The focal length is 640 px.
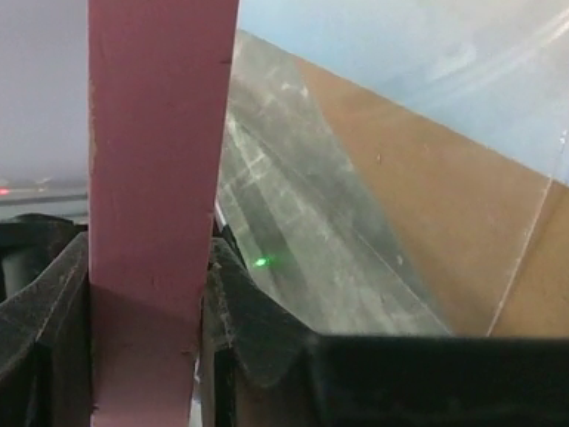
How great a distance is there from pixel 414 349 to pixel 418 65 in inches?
7.99

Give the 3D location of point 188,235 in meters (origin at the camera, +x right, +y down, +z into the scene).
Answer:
(-0.016, 0.004, 0.104)

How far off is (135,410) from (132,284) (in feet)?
0.099

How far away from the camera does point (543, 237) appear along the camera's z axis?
7.59 inches

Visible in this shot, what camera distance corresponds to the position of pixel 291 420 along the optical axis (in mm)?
44

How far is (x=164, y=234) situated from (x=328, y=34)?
0.626 ft

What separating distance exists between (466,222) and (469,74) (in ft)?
0.153

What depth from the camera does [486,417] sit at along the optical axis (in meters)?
0.034

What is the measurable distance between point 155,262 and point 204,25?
0.040 meters

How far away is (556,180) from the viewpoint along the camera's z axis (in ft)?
0.613

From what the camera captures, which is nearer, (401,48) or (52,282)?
(52,282)

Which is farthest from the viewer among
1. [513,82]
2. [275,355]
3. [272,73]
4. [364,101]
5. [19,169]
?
[19,169]

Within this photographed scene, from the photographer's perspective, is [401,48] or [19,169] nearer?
[401,48]

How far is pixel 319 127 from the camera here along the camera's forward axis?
0.291 metres

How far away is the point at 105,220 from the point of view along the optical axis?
101 mm

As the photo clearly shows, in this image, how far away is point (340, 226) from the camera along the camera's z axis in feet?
0.941

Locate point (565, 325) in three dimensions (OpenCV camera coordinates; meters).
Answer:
(0.075, 0.030, 0.190)

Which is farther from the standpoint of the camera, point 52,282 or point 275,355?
point 52,282

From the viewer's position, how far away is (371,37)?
0.247 m

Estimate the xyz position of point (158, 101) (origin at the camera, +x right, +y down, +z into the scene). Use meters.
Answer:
(-0.018, -0.016, 0.091)

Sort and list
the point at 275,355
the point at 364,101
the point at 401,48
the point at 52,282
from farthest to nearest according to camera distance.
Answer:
the point at 364,101
the point at 401,48
the point at 52,282
the point at 275,355

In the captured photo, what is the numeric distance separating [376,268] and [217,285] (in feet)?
0.543

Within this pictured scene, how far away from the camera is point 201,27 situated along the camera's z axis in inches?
3.37
